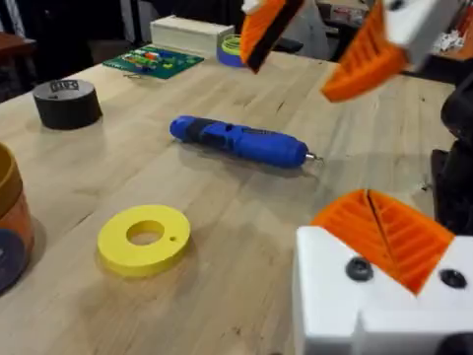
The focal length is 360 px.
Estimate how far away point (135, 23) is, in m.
2.169
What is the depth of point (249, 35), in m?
0.309
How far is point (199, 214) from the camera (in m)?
0.416
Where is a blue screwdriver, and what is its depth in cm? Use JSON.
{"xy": [237, 142], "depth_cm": 49.9}
